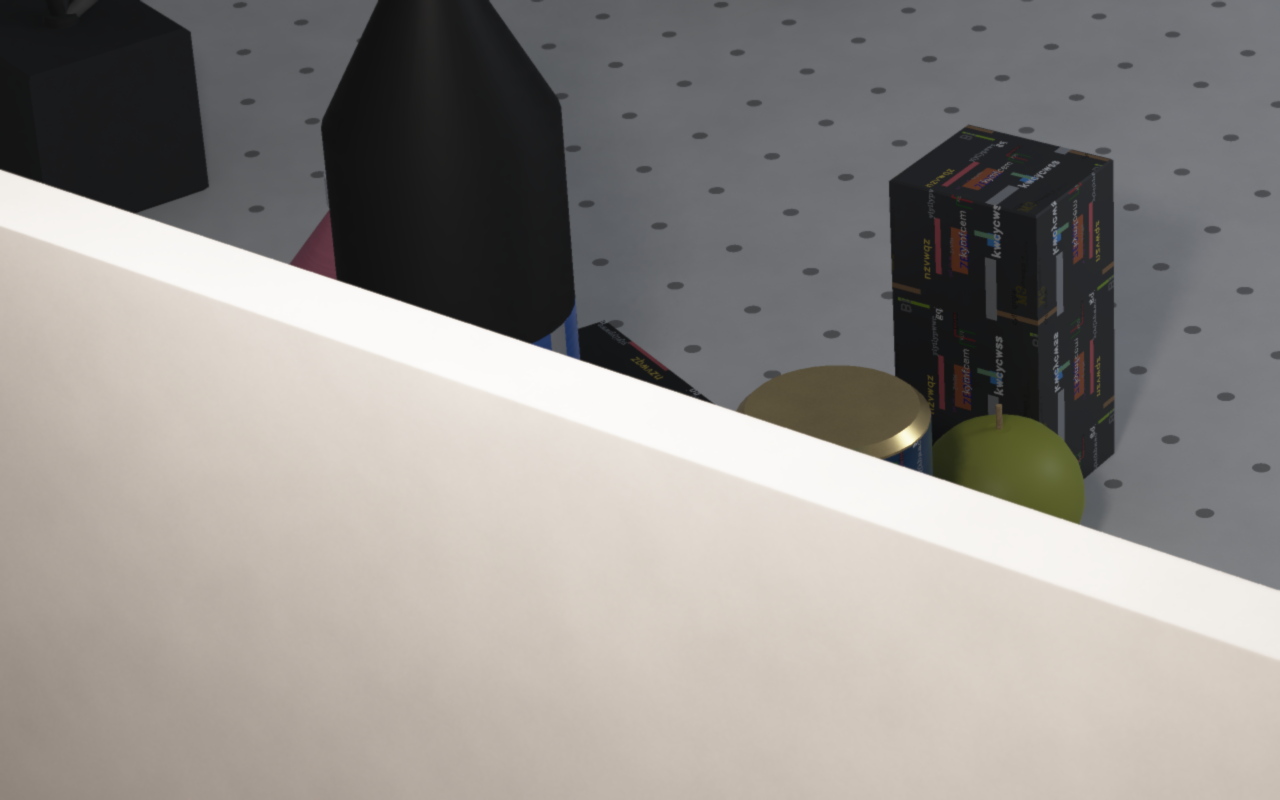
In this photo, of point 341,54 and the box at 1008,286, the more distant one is point 341,54.
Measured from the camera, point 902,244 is 6 ft away.
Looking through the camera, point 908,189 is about 6 ft away.
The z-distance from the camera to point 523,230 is 5 ft.
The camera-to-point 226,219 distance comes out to 7 ft.
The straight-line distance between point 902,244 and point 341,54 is 2 ft.
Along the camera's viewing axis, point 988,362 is 6 ft out.
